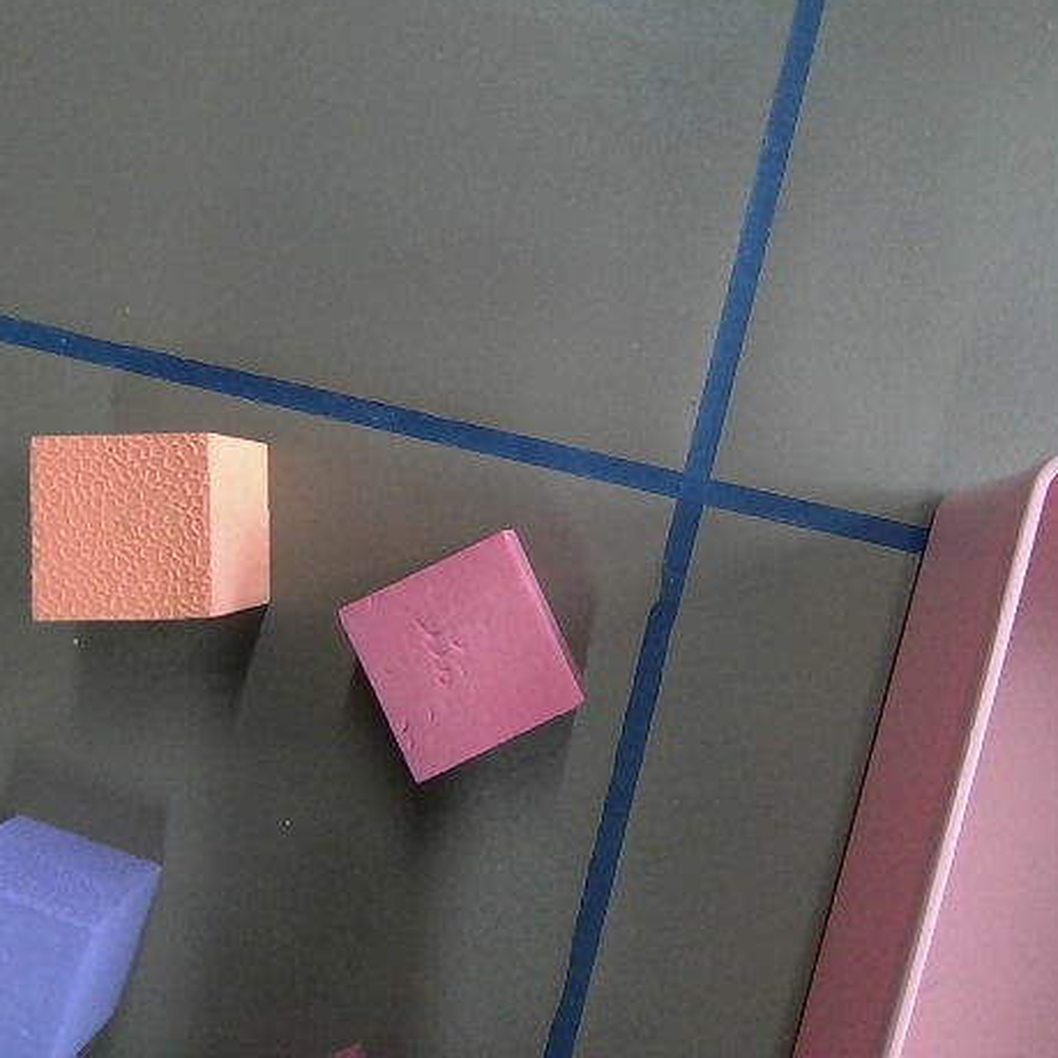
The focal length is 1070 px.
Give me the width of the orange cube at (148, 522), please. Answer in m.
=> Around 0.079 meters across.
